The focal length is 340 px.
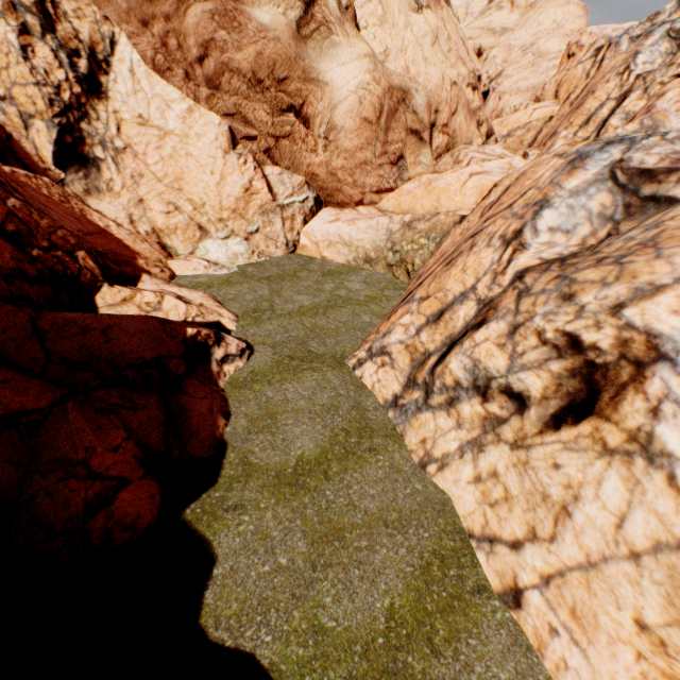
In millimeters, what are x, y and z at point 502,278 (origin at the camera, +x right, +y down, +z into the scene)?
(3260, -1229, 6840)

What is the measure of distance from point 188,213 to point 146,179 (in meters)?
2.21

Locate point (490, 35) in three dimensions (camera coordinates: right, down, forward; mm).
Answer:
(25951, -52544, 58688)

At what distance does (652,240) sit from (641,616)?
525 cm

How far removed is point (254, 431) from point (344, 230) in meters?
12.7

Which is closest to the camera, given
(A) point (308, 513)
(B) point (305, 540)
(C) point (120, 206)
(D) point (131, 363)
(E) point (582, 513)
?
(E) point (582, 513)

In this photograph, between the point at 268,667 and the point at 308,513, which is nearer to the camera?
the point at 268,667

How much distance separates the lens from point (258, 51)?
49.9 feet

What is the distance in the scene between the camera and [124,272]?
38.8 ft

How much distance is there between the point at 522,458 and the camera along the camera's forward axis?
5652mm

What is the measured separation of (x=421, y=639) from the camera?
4836 mm

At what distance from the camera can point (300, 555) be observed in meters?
5.55

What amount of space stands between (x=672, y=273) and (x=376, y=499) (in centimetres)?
588

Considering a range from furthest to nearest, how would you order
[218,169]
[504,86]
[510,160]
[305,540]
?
[504,86], [510,160], [218,169], [305,540]

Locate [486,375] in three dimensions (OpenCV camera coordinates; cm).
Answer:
(272, 66, 632)

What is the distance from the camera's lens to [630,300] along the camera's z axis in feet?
15.8

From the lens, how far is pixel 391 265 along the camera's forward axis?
16219mm

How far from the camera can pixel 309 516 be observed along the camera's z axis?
611 centimetres

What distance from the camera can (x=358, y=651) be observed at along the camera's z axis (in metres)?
4.64

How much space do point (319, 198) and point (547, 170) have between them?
12.5 m

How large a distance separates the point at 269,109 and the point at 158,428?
15.8 m

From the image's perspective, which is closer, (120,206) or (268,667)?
(268,667)

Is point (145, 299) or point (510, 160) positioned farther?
point (510, 160)
